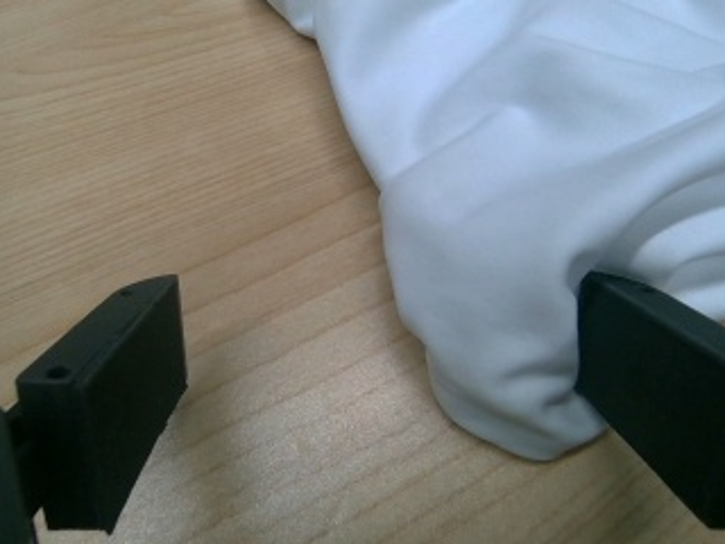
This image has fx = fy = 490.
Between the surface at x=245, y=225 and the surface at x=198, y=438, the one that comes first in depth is the surface at x=198, y=438.
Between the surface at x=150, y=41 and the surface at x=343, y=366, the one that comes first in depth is the surface at x=343, y=366.
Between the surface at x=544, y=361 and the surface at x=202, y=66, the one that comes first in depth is the surface at x=544, y=361.
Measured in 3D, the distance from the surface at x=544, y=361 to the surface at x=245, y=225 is 0.078 m.
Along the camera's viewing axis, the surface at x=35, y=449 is 0.059 m out.
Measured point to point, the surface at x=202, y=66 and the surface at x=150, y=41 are 0.024 m apart.
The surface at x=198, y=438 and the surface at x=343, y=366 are 0.034 m apart.
